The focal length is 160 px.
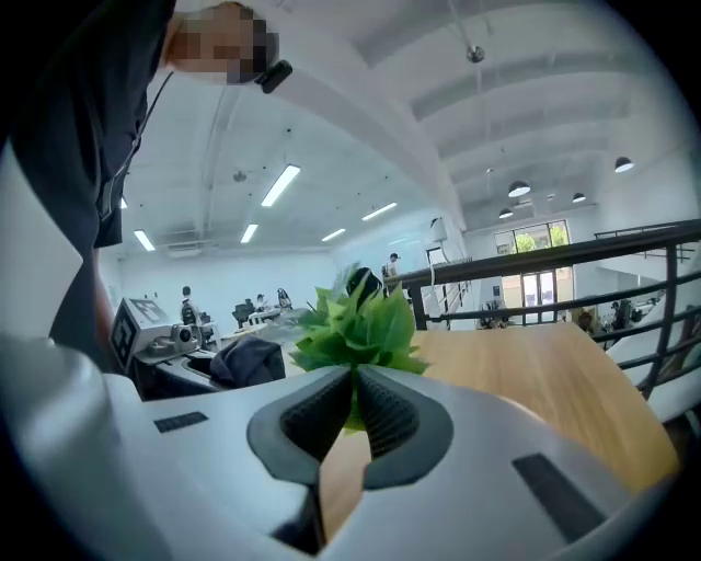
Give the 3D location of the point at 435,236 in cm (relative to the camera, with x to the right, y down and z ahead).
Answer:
(38.1, -21.7, 71.3)

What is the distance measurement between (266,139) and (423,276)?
3104mm

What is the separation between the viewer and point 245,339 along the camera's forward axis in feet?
0.57

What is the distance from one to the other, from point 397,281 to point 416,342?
0.36 meters

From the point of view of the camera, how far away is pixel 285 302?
3.32 m

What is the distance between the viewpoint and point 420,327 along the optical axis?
0.84 metres

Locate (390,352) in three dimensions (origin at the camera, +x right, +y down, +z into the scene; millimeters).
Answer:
(27, 51, 115)

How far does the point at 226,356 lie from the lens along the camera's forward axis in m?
0.14

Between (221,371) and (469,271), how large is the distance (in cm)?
80.9

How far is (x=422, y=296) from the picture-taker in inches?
31.83

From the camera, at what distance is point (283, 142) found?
218.2 centimetres

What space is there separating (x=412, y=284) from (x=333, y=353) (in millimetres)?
774

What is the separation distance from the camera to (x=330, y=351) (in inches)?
4.54

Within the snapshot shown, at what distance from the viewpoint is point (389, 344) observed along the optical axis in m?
0.12

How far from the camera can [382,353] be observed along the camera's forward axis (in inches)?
4.50

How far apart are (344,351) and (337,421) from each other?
0.05 m

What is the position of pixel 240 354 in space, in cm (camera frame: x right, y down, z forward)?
(-12.0, 7.6, 14.8)
